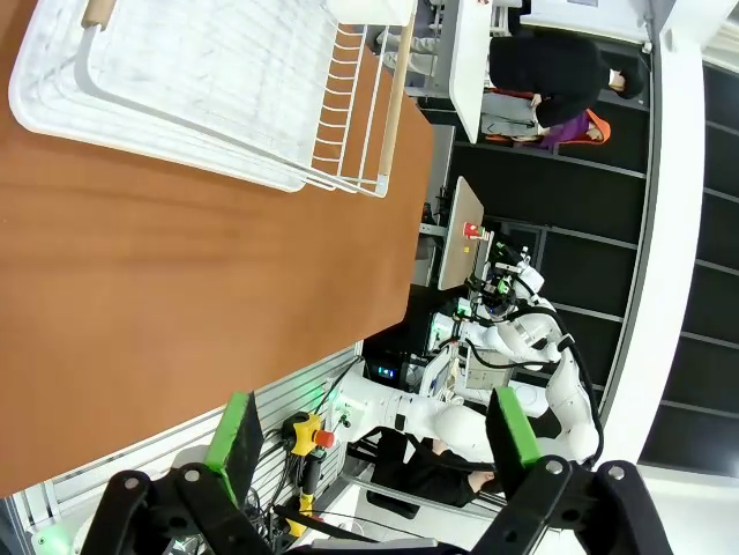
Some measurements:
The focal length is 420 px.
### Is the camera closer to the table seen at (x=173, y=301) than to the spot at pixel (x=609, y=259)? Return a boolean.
True

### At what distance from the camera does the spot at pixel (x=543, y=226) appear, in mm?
About 3638mm from the camera.

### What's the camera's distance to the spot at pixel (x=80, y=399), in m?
Looks like 0.303m.

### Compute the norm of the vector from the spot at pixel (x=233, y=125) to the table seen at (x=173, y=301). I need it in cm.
Close to 20.3cm.

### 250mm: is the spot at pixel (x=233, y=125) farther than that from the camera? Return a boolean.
True

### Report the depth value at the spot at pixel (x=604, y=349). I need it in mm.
About 3526mm from the camera.

